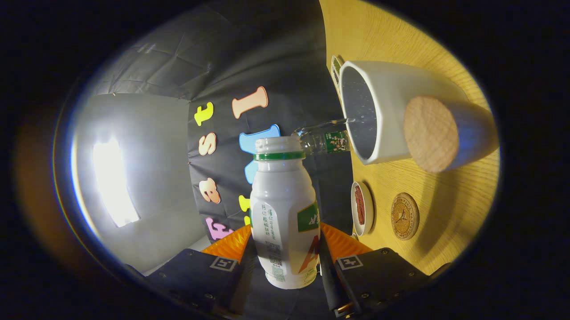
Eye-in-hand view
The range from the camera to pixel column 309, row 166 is 76.1cm.
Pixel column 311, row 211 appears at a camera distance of 9.6cm.
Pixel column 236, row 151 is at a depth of 95.0cm.
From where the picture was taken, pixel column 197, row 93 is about 97.4cm away.
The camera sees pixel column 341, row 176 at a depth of 70.3cm.
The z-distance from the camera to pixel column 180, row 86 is 81.6cm.
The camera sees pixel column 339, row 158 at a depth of 70.2cm.
